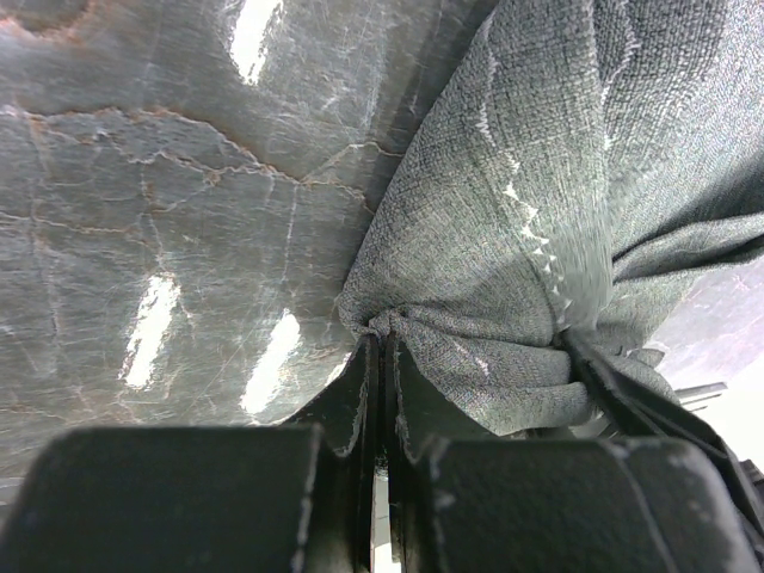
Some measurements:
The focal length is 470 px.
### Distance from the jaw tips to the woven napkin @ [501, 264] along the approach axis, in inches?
1.0 inches

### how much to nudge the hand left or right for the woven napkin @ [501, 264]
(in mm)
Right: 39 millimetres

